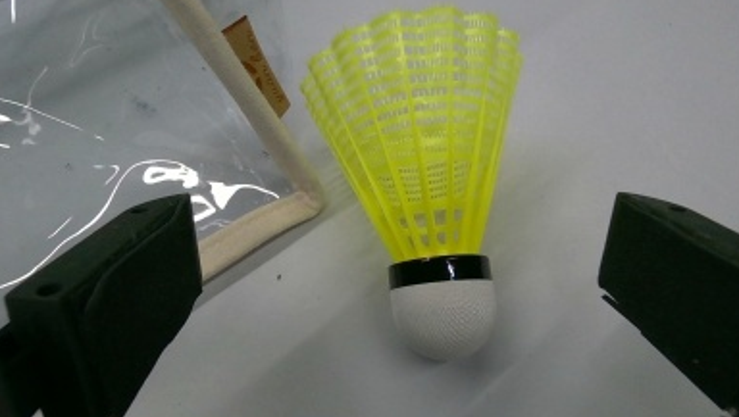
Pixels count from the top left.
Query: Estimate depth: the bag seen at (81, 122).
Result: 6.8 in
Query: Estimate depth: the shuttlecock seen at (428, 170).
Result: 4.0 in
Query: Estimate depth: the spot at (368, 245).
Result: 5.2 in
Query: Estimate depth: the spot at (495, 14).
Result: 7.5 in
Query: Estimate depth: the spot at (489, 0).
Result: 7.7 in
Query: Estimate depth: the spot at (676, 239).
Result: 2.7 in
